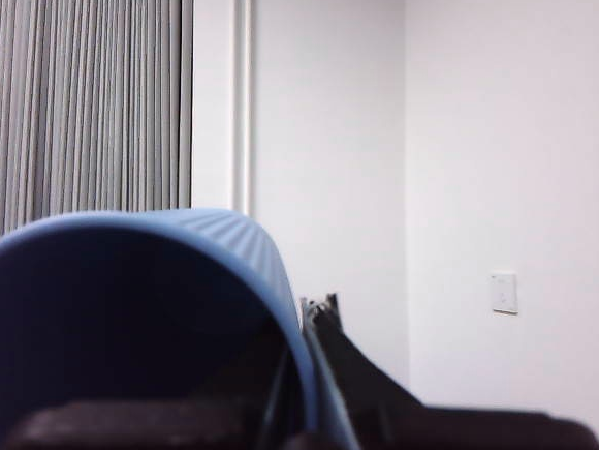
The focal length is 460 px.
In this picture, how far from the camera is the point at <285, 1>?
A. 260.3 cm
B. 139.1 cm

B.

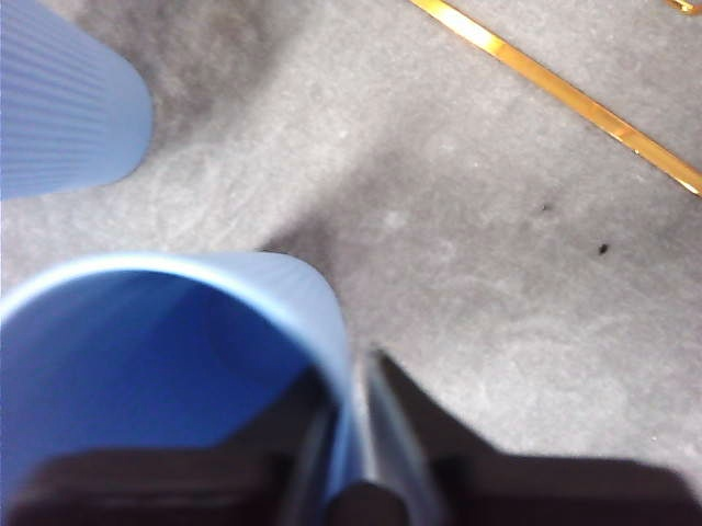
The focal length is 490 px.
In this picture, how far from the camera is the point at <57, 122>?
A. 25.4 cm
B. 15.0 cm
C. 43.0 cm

B.

